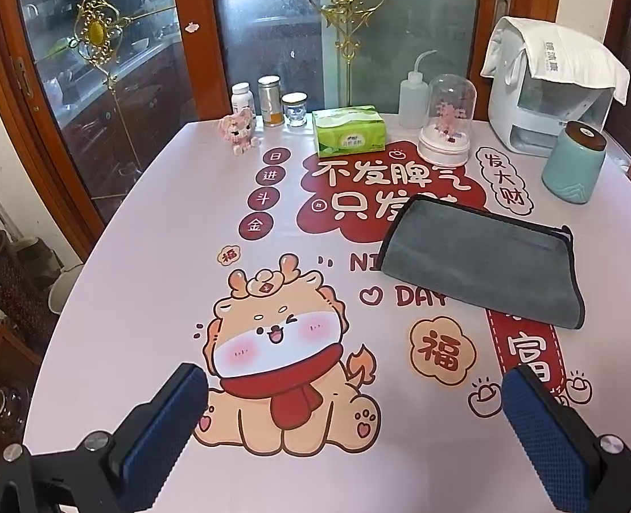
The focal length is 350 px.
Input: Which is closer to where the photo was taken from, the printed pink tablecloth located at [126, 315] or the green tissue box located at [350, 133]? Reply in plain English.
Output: Closer: the printed pink tablecloth
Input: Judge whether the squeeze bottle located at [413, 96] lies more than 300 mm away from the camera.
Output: Yes.
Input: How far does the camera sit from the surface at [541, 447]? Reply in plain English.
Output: About 72 mm.
